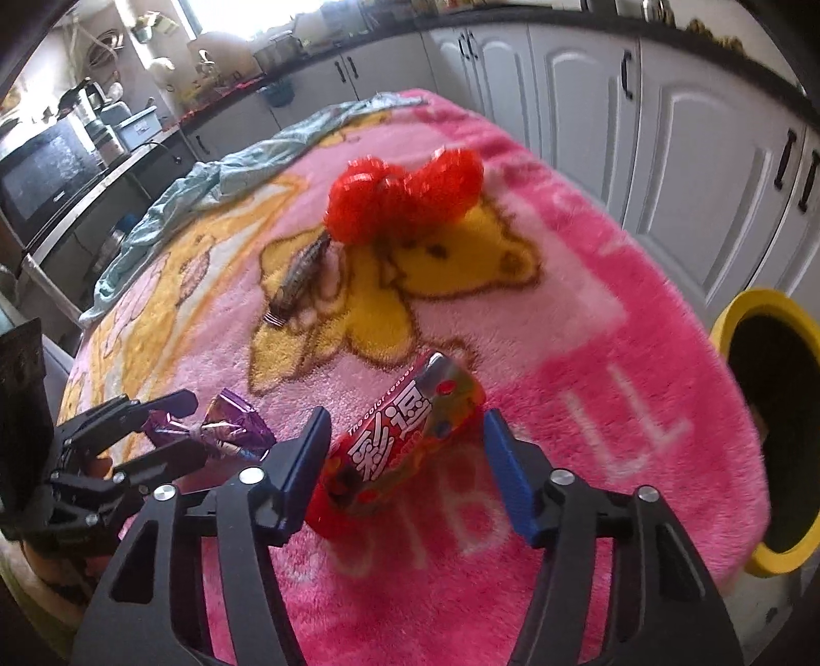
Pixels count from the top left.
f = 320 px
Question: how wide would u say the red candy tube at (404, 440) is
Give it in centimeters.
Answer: 3.1 cm

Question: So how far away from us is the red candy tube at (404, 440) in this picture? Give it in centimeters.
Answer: 11.5 cm

